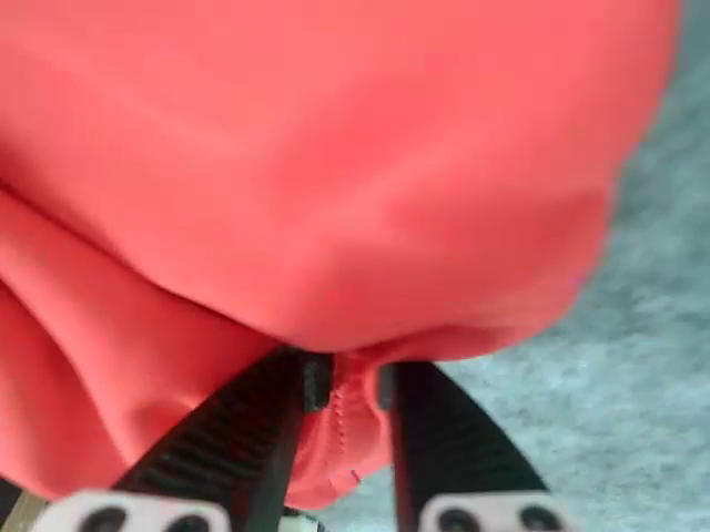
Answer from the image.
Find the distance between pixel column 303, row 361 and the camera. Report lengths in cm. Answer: The camera is 11.8 cm from pixel column 303, row 361.
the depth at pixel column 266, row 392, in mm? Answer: 105 mm, roughly.
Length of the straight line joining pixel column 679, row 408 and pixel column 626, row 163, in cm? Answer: Around 8.3 cm, point to point.
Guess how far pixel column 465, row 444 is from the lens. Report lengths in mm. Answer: Around 91 mm.
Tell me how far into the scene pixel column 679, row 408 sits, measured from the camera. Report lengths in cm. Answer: The depth is 12.8 cm.
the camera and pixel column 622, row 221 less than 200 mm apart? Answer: Yes
